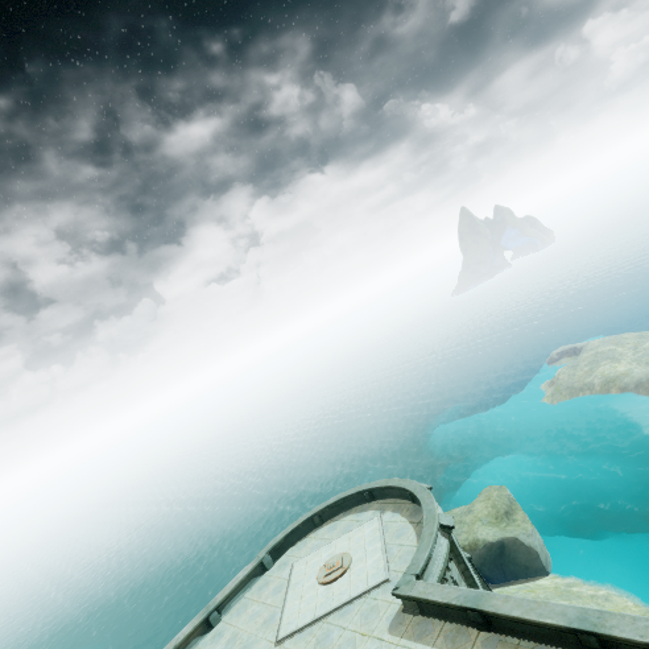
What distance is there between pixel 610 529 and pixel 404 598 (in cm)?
2629

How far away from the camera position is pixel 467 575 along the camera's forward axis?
1991 centimetres

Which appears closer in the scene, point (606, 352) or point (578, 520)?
point (578, 520)

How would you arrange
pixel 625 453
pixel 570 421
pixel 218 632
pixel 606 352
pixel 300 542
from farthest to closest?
pixel 606 352 → pixel 570 421 → pixel 625 453 → pixel 300 542 → pixel 218 632

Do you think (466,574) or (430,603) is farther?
(466,574)

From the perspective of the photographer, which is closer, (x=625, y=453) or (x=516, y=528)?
(x=516, y=528)

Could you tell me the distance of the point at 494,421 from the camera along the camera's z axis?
54291 millimetres

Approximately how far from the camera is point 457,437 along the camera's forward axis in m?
59.6

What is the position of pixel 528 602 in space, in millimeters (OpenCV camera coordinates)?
(6357, 8539, 13069)

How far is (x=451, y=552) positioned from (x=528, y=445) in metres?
31.5

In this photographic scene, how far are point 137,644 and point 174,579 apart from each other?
529 inches

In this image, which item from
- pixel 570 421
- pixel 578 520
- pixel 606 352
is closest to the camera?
pixel 578 520

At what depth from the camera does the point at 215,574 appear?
69.1 meters

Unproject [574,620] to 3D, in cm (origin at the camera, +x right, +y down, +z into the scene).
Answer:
(701, 822, 1170)

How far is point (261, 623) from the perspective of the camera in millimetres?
21708

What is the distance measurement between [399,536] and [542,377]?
142 feet

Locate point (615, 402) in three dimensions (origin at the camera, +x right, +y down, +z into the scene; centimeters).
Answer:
(3054, 820, 4204)

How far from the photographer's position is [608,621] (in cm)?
1111

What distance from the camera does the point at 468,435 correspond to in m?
57.7

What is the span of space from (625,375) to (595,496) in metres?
14.4

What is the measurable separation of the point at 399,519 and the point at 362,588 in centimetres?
457

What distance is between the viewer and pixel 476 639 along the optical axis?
1405cm

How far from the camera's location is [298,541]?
89.9 ft
